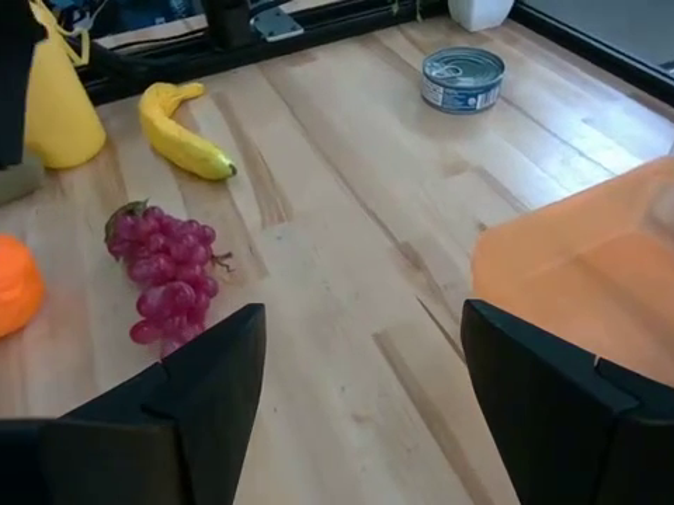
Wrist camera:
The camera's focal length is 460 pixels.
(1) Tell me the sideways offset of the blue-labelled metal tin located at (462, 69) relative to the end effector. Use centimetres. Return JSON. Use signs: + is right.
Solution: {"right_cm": 12.8}
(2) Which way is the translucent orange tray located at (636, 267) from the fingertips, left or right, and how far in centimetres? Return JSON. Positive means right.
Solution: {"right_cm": 21.5}
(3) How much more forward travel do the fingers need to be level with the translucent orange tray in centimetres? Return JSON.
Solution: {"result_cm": 21.3}
